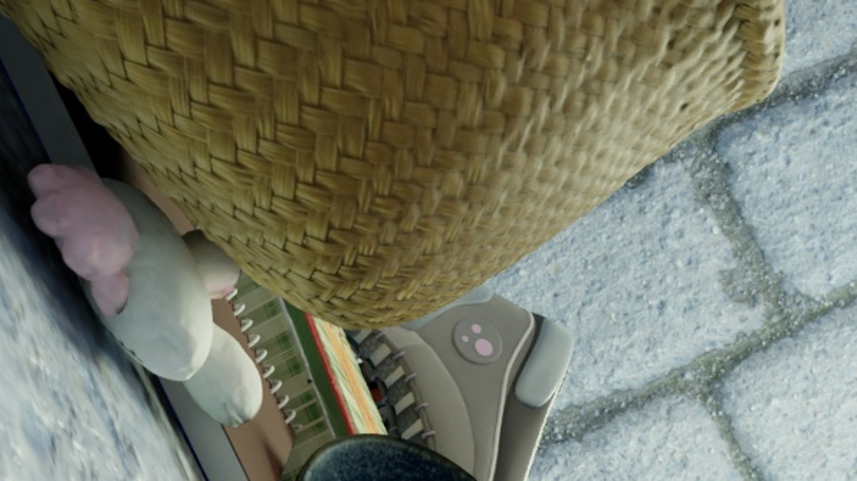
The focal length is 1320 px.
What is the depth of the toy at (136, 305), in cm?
42.7
